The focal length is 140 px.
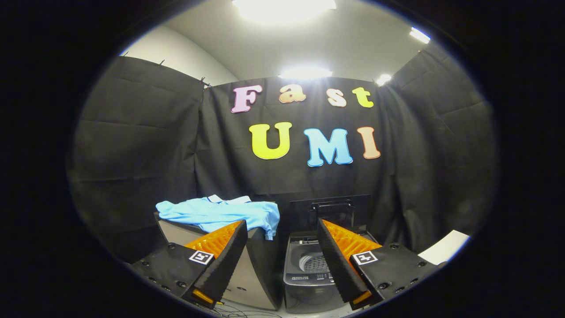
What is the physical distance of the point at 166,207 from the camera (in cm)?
33.1

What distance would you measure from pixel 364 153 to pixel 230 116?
112.3 cm

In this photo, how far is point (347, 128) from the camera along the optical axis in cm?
102.9

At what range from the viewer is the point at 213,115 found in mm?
1070

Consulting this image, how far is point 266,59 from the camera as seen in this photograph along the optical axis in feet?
6.957

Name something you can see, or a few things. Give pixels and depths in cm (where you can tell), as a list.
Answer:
- perforated drum [316,263]: 45.2 cm
- dark box-like stand [254,274]
- small grey top-loading washing machine [306,278]
- light blue garment [220,213]: 35.7 cm

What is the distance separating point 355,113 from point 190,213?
4.282 ft

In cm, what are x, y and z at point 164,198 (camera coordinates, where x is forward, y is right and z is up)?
(66.9, -79.3, -24.7)

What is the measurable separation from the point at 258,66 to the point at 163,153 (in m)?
2.846

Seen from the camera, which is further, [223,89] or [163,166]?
[223,89]

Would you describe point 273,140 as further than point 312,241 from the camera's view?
Yes

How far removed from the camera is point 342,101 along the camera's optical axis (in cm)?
108.0

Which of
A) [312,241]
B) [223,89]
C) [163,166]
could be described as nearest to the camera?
[312,241]

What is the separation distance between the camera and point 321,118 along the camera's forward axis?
40.97 inches

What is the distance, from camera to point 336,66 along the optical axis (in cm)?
216.0

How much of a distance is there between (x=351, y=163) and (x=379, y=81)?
1228 mm

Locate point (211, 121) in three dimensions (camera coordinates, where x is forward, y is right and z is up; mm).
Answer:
(1051, -633, 419)

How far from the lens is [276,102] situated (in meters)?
1.109
